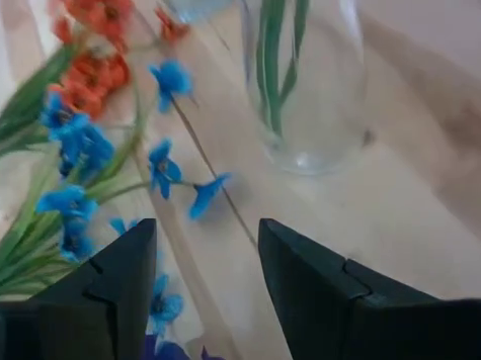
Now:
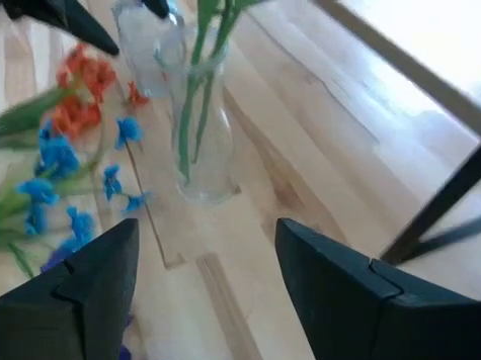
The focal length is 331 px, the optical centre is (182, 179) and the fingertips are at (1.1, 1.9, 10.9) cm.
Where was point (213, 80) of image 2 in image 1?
out of view
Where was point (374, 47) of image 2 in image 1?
out of view
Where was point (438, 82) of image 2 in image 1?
out of view
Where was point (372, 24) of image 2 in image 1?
out of view
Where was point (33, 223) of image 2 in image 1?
[73, 247]
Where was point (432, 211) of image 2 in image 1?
out of view
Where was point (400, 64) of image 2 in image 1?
out of view
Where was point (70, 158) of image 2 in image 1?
[98, 144]
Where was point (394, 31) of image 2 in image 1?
out of view
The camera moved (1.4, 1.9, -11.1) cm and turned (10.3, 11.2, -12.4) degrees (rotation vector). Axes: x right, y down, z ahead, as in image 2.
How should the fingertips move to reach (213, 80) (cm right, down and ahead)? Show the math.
Match in image 1: out of view, so can't triangulate
Depth ≈ 20.4 cm
Right of the camera = (x − centre x) × depth / focal length = (213 − 182) × 20.4 / 331 = 1.9 cm
Down from the camera = (y − centre y) × depth / focal length = (80 − 179) × 20.4 / 331 = -6.1 cm
From the fingertips = (right, down, depth) − fingertips = (1.9, -6.1, 20.4) − (1.1, 1.9, 10.9) = (0.8, -8.0, 9.5) cm
If I closed now, would that point be between the fingertips? no
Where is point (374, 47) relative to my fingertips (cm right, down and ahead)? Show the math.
Match in image 1: out of view, so can't triangulate
Depth ≈ 18.6 cm
Right of the camera ≈ 10.9 cm
Down from the camera ≈ -7.6 cm
From the fingertips = (right, down, depth) − fingertips = (10.9, -7.6, 18.6) − (1.1, 1.9, 10.9) = (9.8, -9.5, 7.7) cm
If I closed now, would that point be between the fingertips? no
